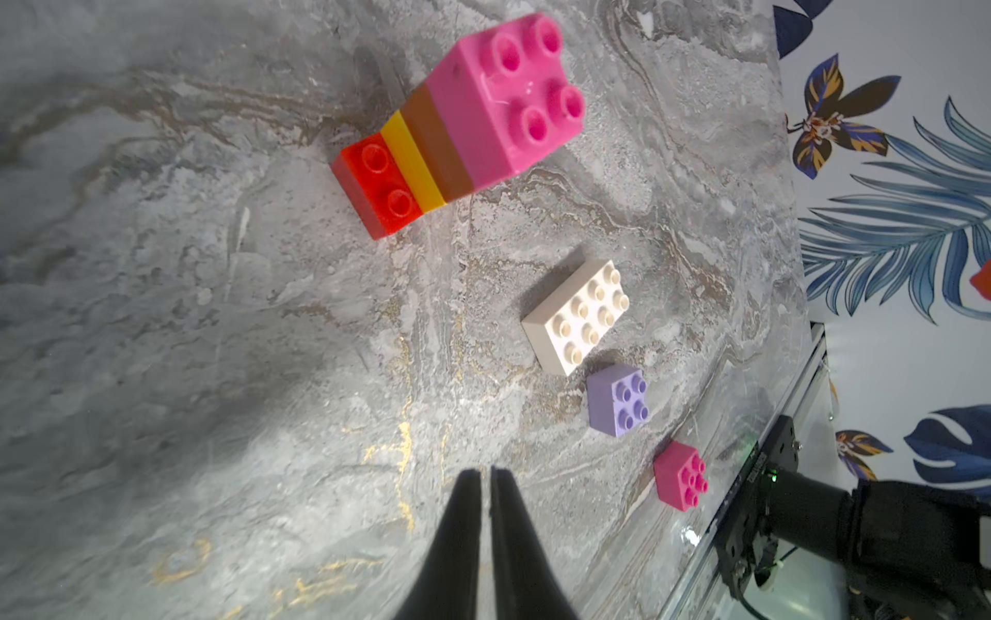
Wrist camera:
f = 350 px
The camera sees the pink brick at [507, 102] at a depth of 8.6 cm.
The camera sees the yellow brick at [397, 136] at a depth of 11.4 cm.
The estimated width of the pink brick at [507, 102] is 3.5 cm.
